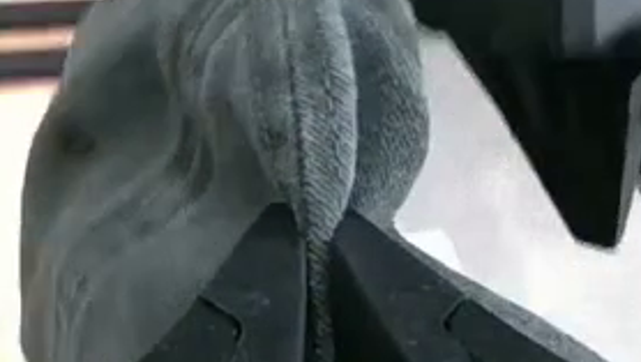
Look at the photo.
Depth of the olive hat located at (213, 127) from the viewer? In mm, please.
109 mm
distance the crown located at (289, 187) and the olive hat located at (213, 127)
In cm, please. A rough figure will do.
2 cm
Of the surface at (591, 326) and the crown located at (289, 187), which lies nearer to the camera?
the crown located at (289, 187)
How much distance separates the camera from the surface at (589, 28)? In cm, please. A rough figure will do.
12 cm
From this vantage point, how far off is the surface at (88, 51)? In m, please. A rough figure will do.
0.13 m
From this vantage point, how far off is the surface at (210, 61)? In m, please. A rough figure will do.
0.11 m
